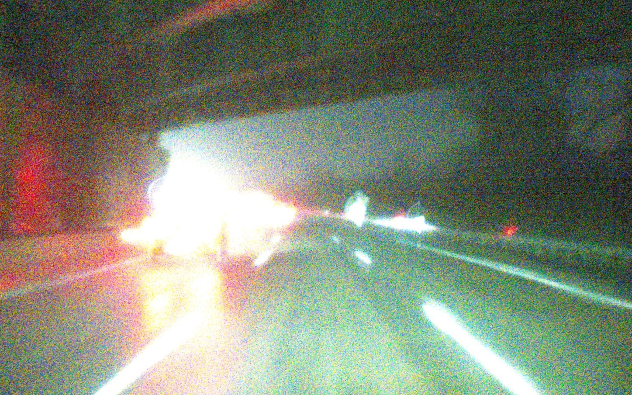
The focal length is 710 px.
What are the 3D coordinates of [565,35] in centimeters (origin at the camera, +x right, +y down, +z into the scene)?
(538, -333, 1498)

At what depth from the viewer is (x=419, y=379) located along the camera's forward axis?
642 cm

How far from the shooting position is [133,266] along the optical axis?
61.2 feet

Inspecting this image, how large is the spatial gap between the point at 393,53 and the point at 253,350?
533 inches

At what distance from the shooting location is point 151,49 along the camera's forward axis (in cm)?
2436

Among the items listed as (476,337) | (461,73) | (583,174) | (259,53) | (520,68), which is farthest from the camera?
(583,174)

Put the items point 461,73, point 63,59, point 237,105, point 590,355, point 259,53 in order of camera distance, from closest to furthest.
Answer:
point 590,355, point 461,73, point 259,53, point 63,59, point 237,105

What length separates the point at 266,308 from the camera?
36.6ft

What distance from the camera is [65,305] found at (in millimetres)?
11368

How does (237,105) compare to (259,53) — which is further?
(237,105)

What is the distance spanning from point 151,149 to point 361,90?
549 inches

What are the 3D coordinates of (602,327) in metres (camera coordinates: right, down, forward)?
(3.98, 1.72, 9.56)

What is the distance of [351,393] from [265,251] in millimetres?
21419

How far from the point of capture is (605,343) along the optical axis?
8.22 metres

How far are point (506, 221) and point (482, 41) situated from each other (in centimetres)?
3596

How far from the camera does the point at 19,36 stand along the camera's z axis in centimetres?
2681

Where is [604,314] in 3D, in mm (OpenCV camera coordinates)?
(4423, 1709, 10543)

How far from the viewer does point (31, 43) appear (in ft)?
89.1

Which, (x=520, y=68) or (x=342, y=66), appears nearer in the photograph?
(x=520, y=68)

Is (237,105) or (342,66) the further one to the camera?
(237,105)

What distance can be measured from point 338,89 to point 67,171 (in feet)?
27.5

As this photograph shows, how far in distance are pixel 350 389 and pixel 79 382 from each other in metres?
2.35

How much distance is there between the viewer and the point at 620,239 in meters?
37.1
